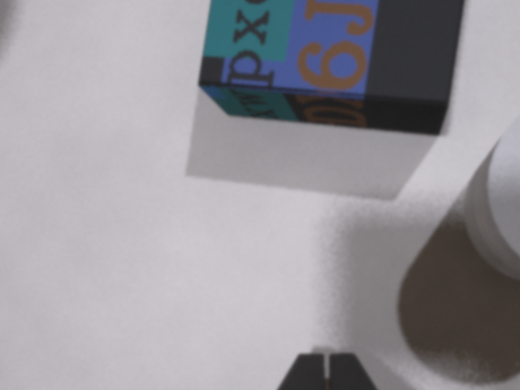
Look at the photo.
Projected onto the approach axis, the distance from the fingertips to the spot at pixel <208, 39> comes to 19 mm.
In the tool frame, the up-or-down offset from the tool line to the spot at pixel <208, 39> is 71 mm up.
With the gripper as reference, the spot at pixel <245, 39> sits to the left.
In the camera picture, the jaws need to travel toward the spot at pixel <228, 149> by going up.
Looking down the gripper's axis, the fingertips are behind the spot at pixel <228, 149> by 31 mm.
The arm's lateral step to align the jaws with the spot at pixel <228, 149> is 26 mm left.
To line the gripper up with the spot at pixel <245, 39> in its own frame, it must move 71 mm up.
